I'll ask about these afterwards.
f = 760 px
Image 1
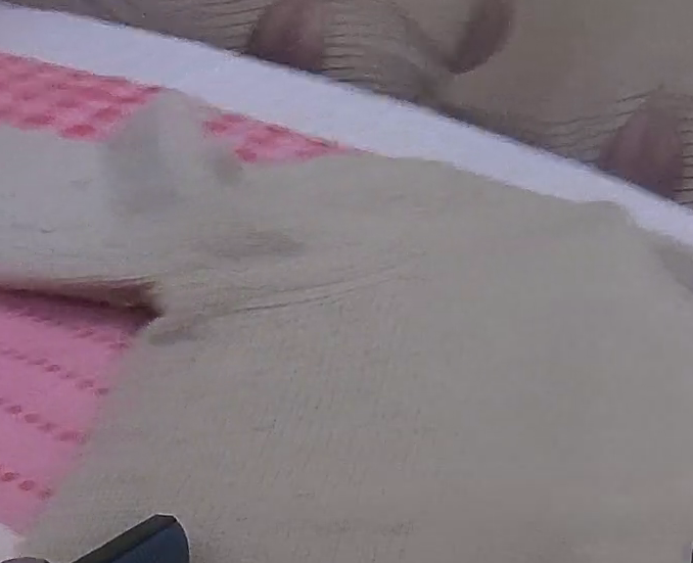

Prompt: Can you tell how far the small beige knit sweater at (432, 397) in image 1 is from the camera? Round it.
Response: Roughly 22 cm

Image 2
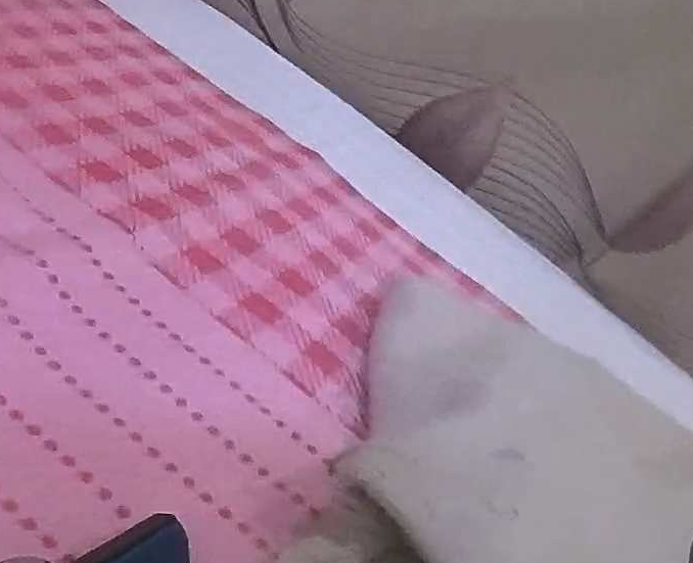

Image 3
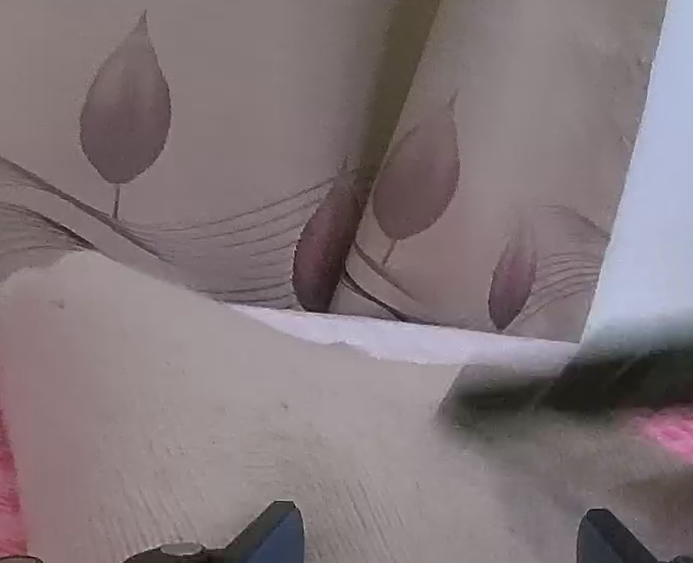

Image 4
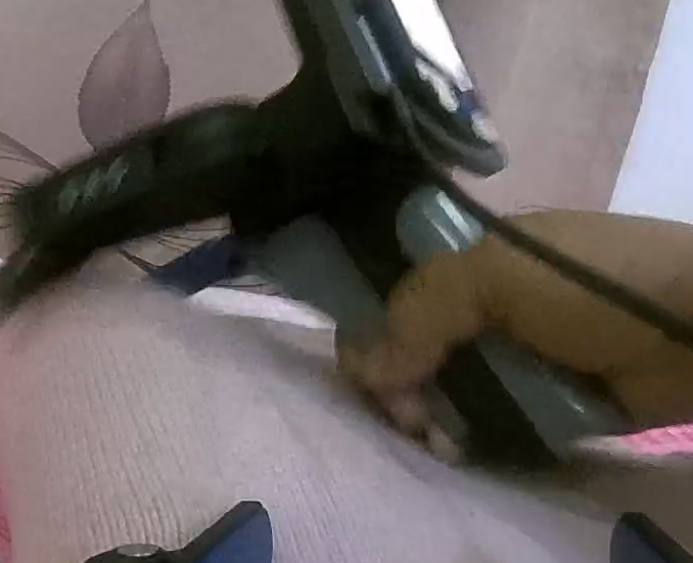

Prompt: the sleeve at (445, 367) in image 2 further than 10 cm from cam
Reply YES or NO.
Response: YES

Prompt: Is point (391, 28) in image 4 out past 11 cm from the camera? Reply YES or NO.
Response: YES

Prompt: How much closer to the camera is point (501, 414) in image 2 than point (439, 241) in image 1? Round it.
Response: 7 cm

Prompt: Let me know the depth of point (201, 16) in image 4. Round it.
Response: Roughly 42 cm

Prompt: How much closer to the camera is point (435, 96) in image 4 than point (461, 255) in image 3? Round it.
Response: 32 cm

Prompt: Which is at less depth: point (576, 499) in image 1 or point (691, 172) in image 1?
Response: Point (576, 499) in image 1

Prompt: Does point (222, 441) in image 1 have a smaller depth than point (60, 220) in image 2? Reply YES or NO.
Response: YES

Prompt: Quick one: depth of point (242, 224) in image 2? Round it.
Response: Roughly 29 cm

